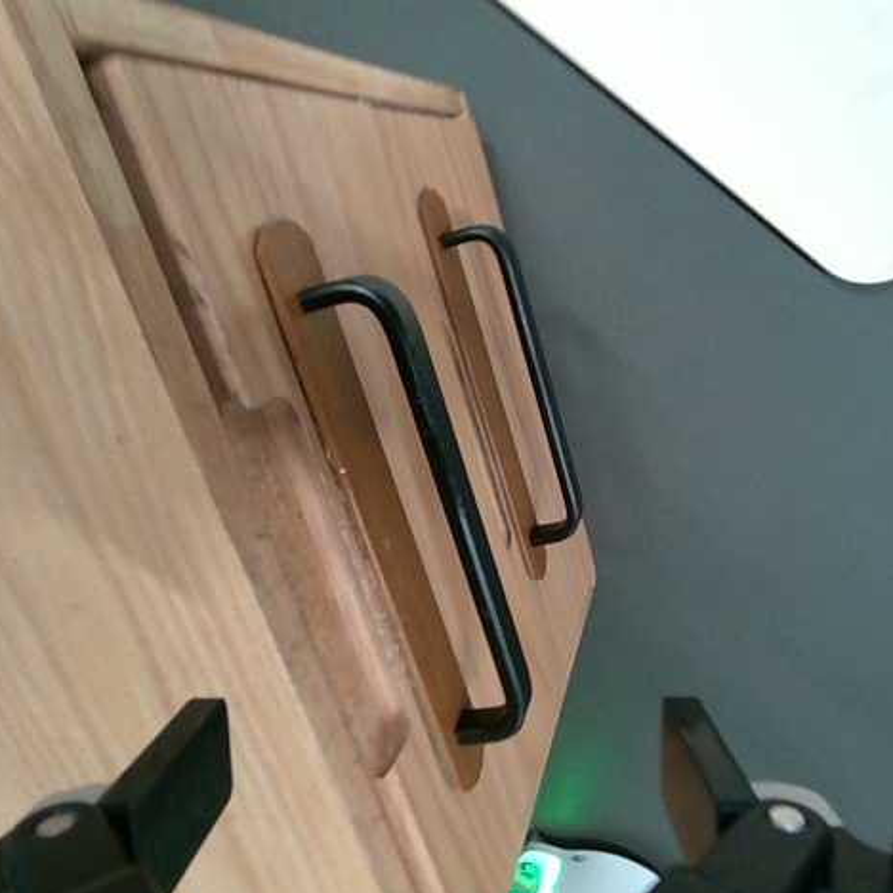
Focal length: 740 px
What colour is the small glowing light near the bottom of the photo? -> Green
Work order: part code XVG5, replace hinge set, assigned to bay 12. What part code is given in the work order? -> XVG5
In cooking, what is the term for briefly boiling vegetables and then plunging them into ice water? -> Blanching
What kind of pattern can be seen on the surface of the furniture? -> It has a streaky wood grain.
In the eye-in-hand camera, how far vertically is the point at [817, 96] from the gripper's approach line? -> 8.5 inches up
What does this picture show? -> A close, tilted view of a piece of furniture with two bar handles on its front, with a gripper's fingers at the bottom edge and a plain surface behind.
